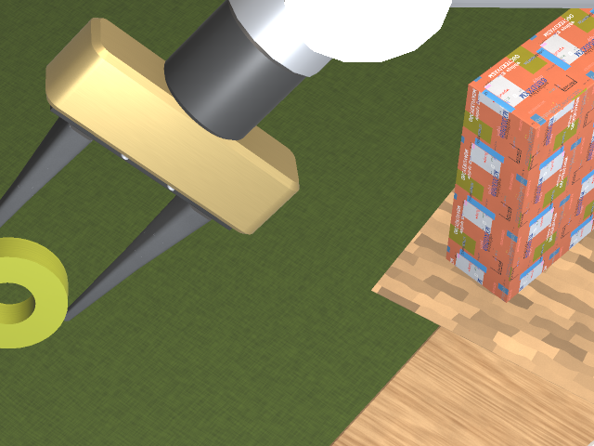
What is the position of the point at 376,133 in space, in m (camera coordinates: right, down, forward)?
(0.107, -0.121, 2.504)

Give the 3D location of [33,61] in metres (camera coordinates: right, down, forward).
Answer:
(-0.367, -0.225, 2.581)

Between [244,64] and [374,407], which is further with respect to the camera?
[374,407]

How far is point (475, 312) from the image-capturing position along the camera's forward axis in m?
1.45

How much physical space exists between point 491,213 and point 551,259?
0.10 m

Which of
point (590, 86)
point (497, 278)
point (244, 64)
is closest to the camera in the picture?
point (244, 64)

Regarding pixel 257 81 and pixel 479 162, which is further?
pixel 479 162

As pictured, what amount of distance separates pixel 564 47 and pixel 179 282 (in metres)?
1.04

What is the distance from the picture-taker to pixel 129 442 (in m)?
2.16

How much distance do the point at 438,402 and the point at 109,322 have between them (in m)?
0.95

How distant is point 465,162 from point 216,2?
1.33 metres

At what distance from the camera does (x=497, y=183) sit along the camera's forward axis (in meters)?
1.38

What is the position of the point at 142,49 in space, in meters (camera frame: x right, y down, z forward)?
(-0.086, -0.096, 1.028)

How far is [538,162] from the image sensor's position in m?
1.35

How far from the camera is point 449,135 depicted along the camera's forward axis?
2505 mm

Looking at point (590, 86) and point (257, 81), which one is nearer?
point (257, 81)

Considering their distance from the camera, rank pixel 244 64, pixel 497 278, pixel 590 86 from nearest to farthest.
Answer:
pixel 244 64, pixel 590 86, pixel 497 278

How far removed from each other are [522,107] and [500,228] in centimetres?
12.1

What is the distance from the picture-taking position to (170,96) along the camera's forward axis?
1.01 m

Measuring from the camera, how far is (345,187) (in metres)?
2.44

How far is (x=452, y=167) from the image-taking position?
2466 mm

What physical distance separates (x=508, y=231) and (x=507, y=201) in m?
0.03

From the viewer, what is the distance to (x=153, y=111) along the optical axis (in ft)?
3.33
